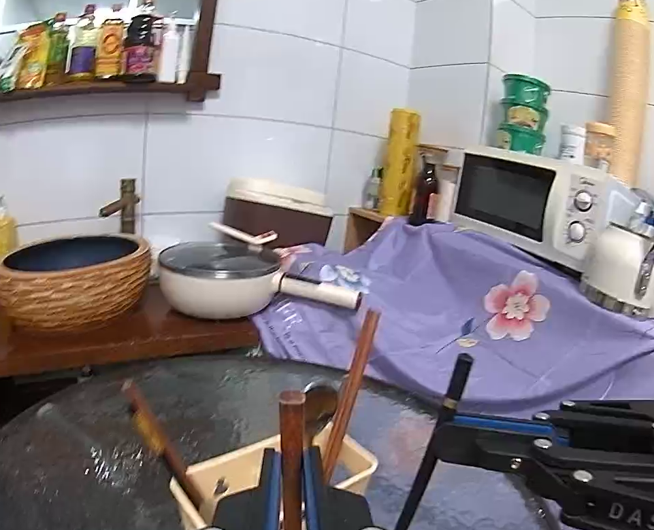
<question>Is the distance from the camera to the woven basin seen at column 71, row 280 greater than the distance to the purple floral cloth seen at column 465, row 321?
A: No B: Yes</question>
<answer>A</answer>
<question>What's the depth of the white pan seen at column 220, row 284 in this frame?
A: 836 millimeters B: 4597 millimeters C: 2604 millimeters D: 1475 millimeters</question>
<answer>A</answer>
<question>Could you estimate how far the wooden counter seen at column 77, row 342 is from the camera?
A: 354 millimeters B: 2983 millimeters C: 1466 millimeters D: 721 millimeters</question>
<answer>D</answer>
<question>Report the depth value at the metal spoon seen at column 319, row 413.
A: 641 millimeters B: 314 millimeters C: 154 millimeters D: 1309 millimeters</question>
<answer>B</answer>
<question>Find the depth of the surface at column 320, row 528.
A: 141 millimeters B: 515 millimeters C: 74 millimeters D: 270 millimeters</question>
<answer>C</answer>
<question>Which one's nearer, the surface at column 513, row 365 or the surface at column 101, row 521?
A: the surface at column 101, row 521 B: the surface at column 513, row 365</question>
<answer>A</answer>
